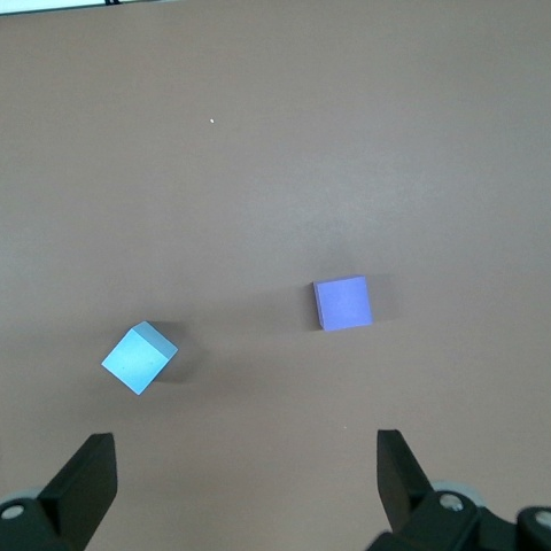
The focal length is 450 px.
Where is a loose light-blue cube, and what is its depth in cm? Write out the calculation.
Pixel: (138, 357)
Edge pixels: (119, 379), (160, 333)
Size in pixels = √((160 - 119)² + (379 - 333)²) = 62 px
Actual size ≈ 7.6 cm
Depth = focal length · actual size / size in pixels = 450 · 7.6 / 62 = 55.2 cm
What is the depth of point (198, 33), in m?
0.58
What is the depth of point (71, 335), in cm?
60.2
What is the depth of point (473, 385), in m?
0.61
